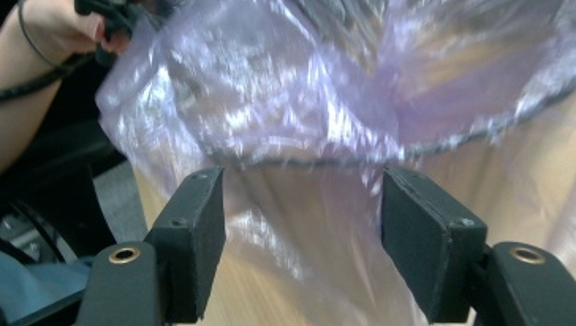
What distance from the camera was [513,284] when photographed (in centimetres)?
6.2

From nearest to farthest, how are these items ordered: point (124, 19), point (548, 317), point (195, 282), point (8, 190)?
point (548, 317) < point (195, 282) < point (124, 19) < point (8, 190)

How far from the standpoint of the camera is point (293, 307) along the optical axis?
1.084 feet

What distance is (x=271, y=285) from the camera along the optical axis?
349 mm

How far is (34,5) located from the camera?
1.043ft

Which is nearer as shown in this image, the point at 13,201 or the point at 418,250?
the point at 418,250

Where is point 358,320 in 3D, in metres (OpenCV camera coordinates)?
(0.063, 0.141, 0.305)

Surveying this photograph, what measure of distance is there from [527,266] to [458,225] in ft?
0.045

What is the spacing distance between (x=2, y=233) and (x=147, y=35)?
171.9cm

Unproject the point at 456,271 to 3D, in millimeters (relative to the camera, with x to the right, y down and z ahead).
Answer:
(37, 24, 76)

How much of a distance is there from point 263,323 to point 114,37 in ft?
0.972

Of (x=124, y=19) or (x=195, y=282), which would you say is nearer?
(x=195, y=282)

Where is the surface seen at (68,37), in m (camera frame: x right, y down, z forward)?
(-0.214, -0.123, 0.328)

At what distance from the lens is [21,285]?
30.4cm

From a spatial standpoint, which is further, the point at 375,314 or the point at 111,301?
the point at 375,314

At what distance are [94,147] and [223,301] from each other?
26.3 cm

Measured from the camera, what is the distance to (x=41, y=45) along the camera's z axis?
1.132 feet

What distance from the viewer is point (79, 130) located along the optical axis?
460 millimetres

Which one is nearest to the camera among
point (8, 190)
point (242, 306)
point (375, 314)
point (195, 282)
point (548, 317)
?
point (548, 317)

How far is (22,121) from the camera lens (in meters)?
0.388

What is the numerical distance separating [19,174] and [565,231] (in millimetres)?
608

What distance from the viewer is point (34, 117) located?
0.395 m

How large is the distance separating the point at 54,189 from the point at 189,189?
1.538 feet
